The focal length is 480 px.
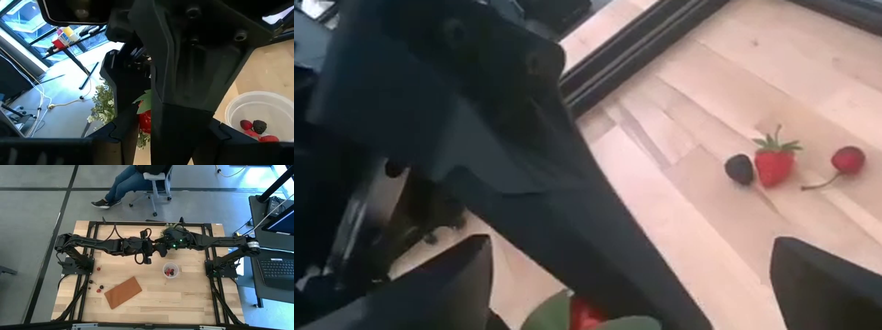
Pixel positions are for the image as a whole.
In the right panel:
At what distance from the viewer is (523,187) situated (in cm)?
8.5

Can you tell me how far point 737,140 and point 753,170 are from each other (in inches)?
1.66

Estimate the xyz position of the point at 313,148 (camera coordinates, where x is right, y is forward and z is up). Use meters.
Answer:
(-0.058, 0.101, 0.004)

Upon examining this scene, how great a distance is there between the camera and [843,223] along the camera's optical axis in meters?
0.358

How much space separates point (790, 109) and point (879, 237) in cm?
15.4

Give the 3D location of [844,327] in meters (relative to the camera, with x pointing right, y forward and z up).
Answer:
(0.044, 0.080, -0.028)

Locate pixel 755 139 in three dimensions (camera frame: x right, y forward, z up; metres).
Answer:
(0.147, 0.417, 0.022)

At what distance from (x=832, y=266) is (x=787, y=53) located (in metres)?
0.462

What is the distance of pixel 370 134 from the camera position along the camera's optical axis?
0.293 ft

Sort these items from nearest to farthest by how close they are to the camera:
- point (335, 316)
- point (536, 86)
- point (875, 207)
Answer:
point (335, 316) → point (536, 86) → point (875, 207)

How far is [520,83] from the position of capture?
0.338 ft

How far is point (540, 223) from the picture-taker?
3.33 inches

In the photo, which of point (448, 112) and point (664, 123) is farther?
point (664, 123)

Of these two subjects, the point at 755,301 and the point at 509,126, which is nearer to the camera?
the point at 509,126

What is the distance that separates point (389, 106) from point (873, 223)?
362 millimetres

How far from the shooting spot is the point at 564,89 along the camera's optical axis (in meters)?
0.632

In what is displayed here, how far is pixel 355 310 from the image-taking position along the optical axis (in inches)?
2.60

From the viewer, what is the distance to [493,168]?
8.6cm

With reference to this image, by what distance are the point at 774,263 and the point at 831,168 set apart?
1.074 feet

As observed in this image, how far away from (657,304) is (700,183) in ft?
1.243

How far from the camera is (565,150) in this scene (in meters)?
0.099

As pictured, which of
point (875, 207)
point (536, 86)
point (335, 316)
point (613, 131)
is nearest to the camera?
point (335, 316)

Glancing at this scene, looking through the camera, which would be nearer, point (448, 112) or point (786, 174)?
point (448, 112)
